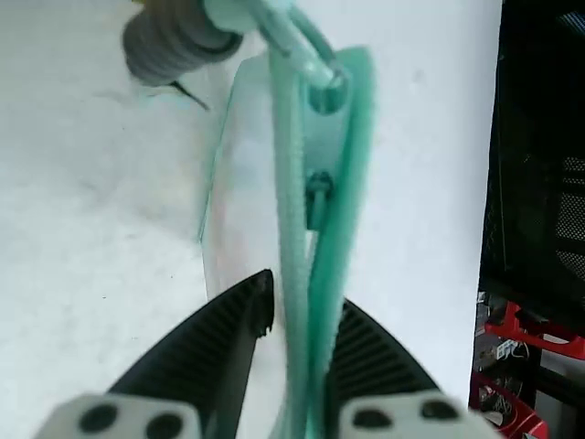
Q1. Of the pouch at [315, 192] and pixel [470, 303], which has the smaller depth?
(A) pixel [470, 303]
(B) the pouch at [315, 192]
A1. B

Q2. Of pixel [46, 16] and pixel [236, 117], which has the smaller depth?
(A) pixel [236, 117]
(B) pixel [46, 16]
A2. B

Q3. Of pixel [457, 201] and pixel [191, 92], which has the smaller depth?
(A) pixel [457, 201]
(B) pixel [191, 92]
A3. B

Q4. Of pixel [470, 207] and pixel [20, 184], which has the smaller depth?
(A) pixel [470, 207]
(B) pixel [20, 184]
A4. B

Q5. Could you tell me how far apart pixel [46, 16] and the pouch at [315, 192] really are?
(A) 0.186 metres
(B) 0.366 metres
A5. A

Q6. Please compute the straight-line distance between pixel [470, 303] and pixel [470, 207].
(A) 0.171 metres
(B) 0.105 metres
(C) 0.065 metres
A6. B

